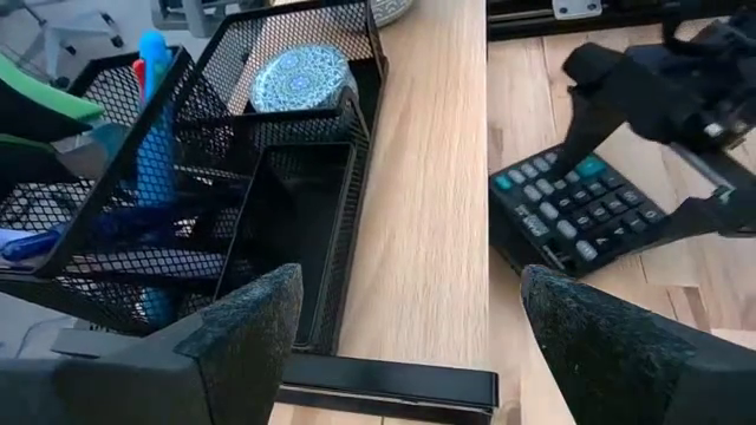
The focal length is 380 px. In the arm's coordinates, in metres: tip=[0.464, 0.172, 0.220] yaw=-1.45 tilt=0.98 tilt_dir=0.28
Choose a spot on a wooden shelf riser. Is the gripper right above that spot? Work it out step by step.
Wooden shelf riser: pixel (427, 177)
Going straight down, the gripper lands at: (443, 351)
Error right in the image ≈ 0.000 m
Error up in the image ≈ 0.096 m
Image right, in the arm's axes = (cos(yaw), sin(yaw)) = (cos(-1.45), sin(-1.45)) = (0.121, -0.993)
Image up, in the arm's axes = (-sin(yaw), cos(yaw)) = (0.993, 0.121)
Move = error right × image right + error up × image up = 0.000 × (0.121, -0.993) + 0.096 × (0.993, 0.121) = (0.095, 0.012) m
New position = tip + move = (0.464, 0.172) + (0.095, 0.012) = (0.559, 0.184) m
Length of the move = √(0.095² + 0.012²) = 0.096 m
Lined up (within 0.02 m)? 0.096 ≥ 0.02, so no
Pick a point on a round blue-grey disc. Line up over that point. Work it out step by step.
Round blue-grey disc: pixel (300, 77)
Going straight down, the gripper lands at: (443, 351)
Error right in the image ≈ -0.064 m
Error up in the image ≈ 0.146 m
Image right, in the arm's axes = (cos(yaw), sin(yaw)) = (cos(-1.45), sin(-1.45)) = (0.121, -0.993)
Image up, in the arm's axes = (-sin(yaw), cos(yaw)) = (0.993, 0.121)
Move = error right × image right + error up × image up = -0.064 × (0.121, -0.993) + 0.146 × (0.993, 0.121) = (0.137, 0.081) m
New position = tip + move = (0.464, 0.172) + (0.137, 0.081) = (0.601, 0.253) m
Length of the move = √(0.137² + 0.081²) = 0.159 m
Lined up before the move (within 0.02 m)? 0.159 ≥ 0.02, so no
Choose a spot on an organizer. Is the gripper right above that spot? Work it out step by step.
Organizer: pixel (272, 177)
Going straight down, the gripper lands at: (443, 351)
Error right in the image ≈ -0.085 m
Error up in the image ≈ 0.095 m
Image right, in the arm's axes = (cos(yaw), sin(yaw)) = (cos(-1.45), sin(-1.45)) = (0.121, -0.993)
Image up, in the arm's axes = (-sin(yaw), cos(yaw)) = (0.993, 0.121)
Move = error right × image right + error up × image up = -0.085 × (0.121, -0.993) + 0.095 × (0.993, 0.121) = (0.084, 0.096) m
New position = tip + move = (0.464, 0.172) + (0.084, 0.096) = (0.548, 0.268) m
Length of the move = √(0.084² + 0.096²) = 0.128 m
Lined up (within 0.02 m)? 0.128 ≥ 0.02, so no
